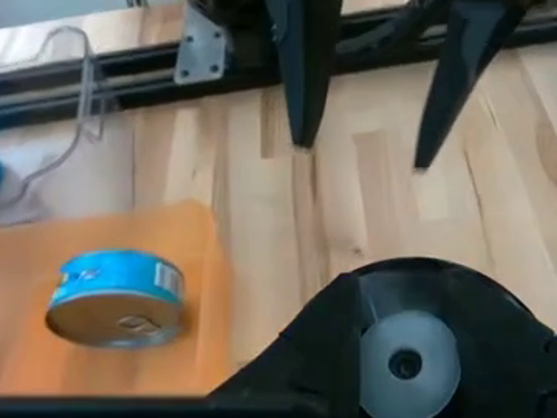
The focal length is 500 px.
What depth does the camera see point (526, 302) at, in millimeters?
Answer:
335 mm
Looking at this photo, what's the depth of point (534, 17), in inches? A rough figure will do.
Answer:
19 in
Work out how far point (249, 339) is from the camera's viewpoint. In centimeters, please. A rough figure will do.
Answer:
37 cm
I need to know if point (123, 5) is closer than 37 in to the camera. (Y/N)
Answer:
N
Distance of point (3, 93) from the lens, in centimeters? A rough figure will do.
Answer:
58 cm
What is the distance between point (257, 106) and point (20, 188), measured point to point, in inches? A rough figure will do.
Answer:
9 in
